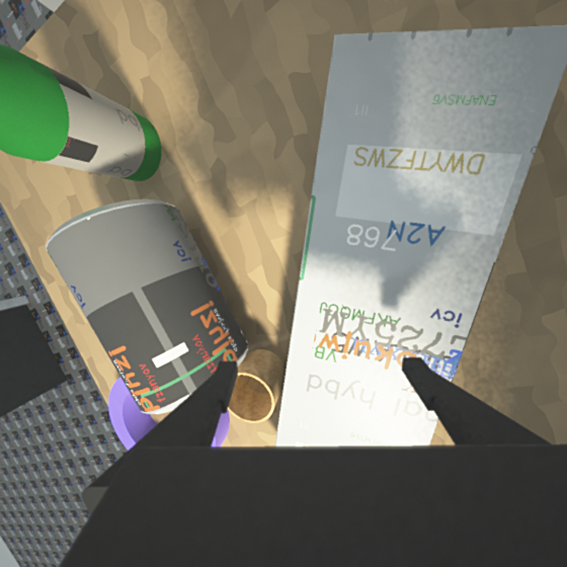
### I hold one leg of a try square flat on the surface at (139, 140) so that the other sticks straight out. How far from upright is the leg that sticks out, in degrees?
90

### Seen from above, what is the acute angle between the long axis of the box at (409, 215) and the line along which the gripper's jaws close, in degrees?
80

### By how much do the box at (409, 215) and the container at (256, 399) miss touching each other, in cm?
0.5

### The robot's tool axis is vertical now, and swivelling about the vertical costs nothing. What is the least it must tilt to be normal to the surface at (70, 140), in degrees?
89

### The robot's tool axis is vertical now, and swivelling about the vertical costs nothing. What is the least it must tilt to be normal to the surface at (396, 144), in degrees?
0

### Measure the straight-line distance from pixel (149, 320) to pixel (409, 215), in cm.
13.4

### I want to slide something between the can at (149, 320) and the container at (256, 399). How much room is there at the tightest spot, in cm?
0.6

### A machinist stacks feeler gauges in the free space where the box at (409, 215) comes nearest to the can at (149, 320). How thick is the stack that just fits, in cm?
2.8

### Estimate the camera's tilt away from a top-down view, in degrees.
20

